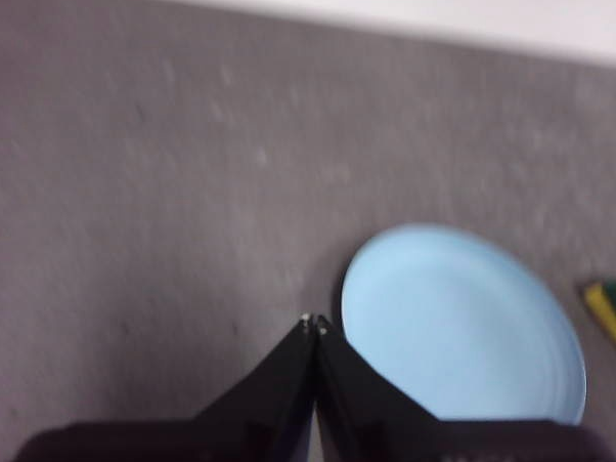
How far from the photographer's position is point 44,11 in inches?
21.40

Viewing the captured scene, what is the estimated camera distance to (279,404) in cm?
8.3

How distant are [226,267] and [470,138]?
37.5 centimetres

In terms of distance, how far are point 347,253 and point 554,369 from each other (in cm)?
19.1

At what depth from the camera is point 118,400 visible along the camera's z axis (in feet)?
0.96

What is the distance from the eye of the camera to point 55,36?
20.38 inches

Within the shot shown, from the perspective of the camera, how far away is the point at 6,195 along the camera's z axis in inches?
14.57

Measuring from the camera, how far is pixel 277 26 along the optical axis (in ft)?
2.16

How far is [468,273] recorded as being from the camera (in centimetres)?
42.9

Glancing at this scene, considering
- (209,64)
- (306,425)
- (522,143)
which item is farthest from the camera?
(522,143)

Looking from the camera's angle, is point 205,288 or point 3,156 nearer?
point 205,288

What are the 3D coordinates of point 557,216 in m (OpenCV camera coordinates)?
(0.284, -0.016, 0.529)

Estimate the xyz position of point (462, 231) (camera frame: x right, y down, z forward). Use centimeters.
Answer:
(15.7, 0.0, 47.3)

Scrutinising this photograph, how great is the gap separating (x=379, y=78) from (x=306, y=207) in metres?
0.28

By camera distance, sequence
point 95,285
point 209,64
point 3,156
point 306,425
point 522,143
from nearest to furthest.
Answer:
point 306,425 < point 95,285 < point 3,156 < point 209,64 < point 522,143

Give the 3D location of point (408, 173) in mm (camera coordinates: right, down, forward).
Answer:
(111, -63, 513)

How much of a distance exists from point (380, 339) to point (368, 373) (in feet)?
0.91

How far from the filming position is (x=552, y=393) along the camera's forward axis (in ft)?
1.16

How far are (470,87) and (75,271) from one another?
22.83 inches

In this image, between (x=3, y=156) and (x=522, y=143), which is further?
(x=522, y=143)

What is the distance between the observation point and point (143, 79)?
506 millimetres

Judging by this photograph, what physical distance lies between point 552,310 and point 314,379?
364 mm
